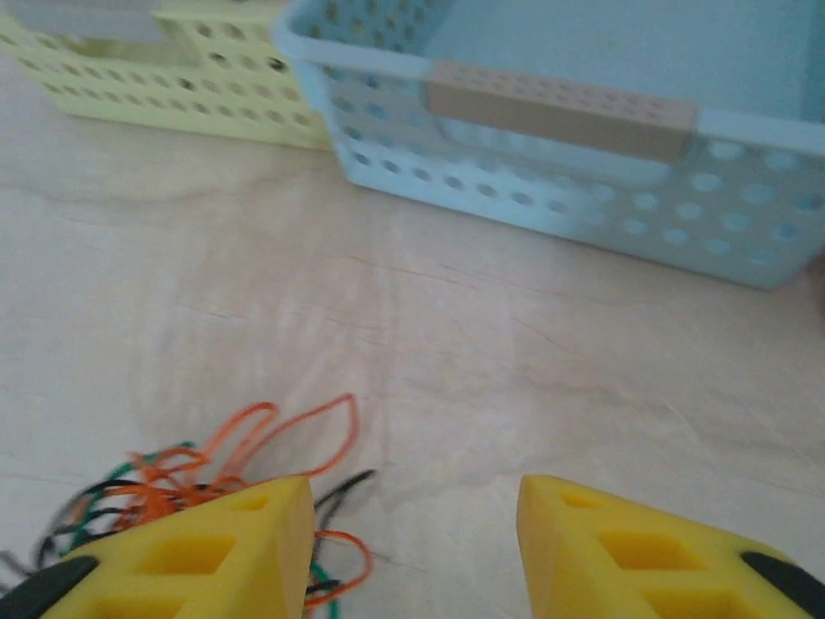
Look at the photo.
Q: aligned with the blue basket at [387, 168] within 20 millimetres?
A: no
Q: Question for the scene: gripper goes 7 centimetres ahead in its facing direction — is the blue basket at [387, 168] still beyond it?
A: yes
